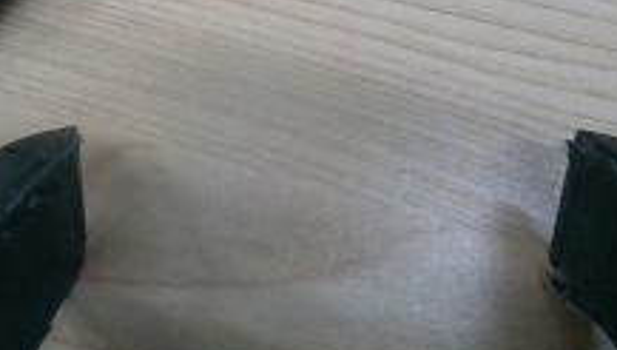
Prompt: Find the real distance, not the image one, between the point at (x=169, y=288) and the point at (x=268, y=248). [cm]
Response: 1.8 centimeters

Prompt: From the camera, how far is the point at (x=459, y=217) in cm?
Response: 11.0 centimeters

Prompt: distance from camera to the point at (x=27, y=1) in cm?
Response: 12.4 centimeters

